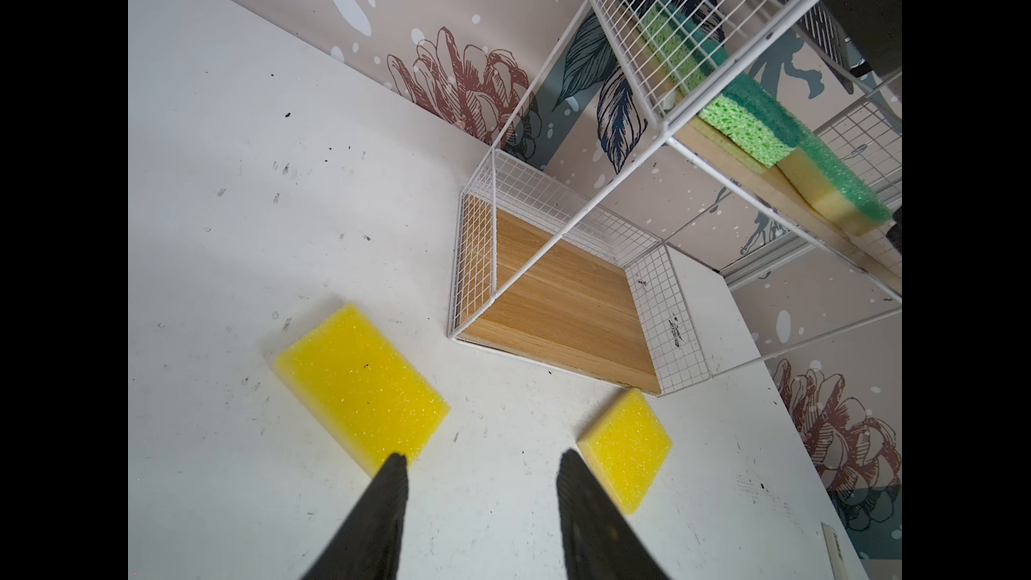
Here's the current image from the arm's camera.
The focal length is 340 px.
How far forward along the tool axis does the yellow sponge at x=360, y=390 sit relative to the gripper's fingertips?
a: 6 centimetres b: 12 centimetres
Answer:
b
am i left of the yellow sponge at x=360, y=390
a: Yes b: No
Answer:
b
